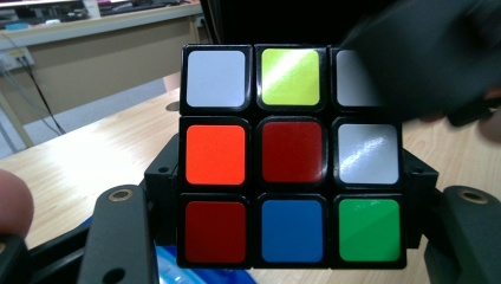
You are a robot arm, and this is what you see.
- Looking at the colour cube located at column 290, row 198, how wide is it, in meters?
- It's about 0.061 m across.
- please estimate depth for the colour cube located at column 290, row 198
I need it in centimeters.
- Roughly 6.8 cm from the viewpoint.
